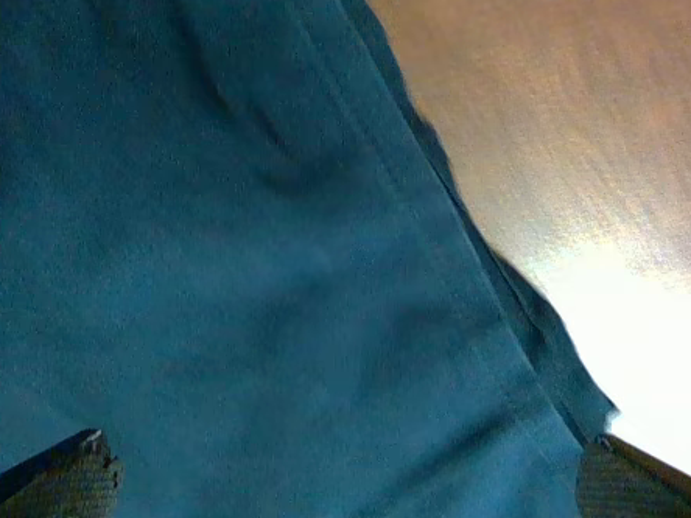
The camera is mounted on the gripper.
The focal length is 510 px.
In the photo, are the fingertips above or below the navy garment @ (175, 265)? below
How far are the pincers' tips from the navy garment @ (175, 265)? 10.2 cm
